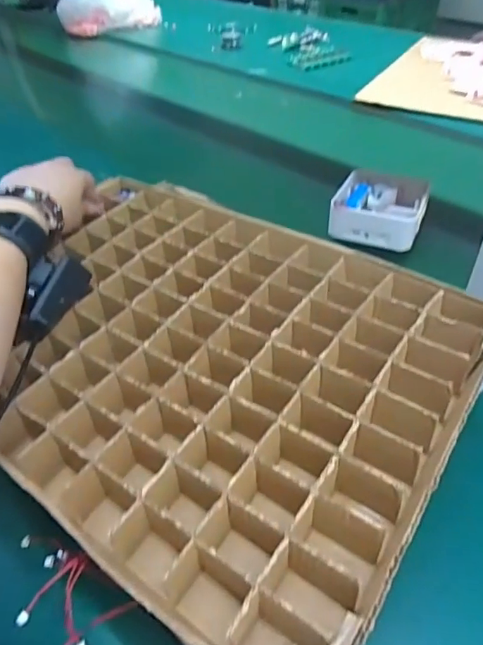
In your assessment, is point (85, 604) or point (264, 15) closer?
point (85, 604)

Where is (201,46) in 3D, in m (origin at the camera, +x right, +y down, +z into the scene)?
(-0.090, -0.627, 1.078)

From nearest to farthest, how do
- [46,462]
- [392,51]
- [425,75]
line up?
[46,462]
[425,75]
[392,51]

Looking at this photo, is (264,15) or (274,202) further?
(264,15)

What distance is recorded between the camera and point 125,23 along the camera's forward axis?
1.184 metres

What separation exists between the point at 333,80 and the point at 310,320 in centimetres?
67.8

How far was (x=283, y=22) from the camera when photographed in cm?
113.4

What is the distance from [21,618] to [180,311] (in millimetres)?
217

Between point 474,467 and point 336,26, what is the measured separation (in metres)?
1.045

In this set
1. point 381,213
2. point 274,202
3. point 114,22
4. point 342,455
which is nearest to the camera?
point 342,455

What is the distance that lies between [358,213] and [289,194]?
146 millimetres

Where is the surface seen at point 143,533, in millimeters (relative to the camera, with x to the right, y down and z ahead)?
(-59, 128, 304)

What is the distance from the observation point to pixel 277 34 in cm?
108.0

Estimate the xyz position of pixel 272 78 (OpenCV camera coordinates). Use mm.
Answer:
(61, -474, 929)

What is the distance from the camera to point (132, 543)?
299mm

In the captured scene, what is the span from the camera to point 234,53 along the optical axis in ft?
3.359

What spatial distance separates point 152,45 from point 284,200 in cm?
74.3

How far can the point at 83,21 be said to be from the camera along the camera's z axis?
46.44 inches

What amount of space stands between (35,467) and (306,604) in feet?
0.614

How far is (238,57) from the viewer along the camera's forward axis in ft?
3.302

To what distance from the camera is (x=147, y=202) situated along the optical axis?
52.2 centimetres

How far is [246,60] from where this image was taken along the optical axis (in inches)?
38.97

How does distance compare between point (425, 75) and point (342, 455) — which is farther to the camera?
point (425, 75)
